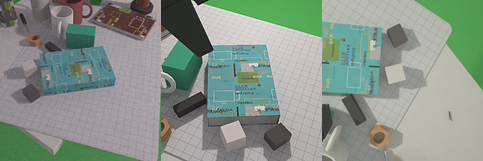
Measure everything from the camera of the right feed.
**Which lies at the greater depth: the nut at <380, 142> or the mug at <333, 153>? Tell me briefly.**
The nut, I'd say.

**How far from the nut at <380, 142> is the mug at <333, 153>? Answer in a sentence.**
I'd say 10.0 cm.

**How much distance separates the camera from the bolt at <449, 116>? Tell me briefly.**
Maybe 38.2 cm.

